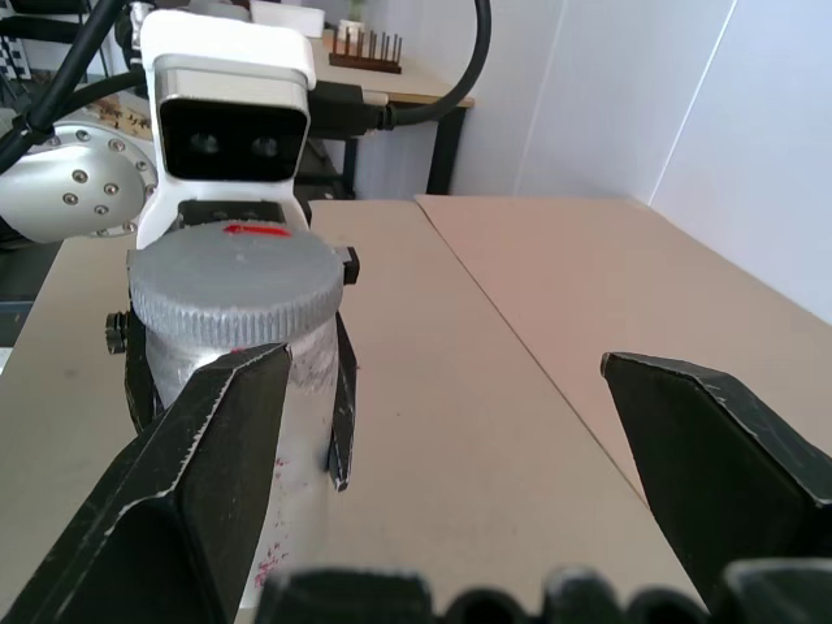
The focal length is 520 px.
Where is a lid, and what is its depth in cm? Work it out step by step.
Pixel: (226, 285)
Edge pixels: (132, 295), (343, 272)
Apparent span = √((343 − 132)² + (295 − 272)²) = 212 px
Real span ≈ 4.8 cm
Distance = focal length × real span / apparent span = 520 × 4.8 / 212 = 11.8 cm
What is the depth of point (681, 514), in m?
0.078
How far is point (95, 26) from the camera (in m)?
0.141
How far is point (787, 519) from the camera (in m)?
0.059
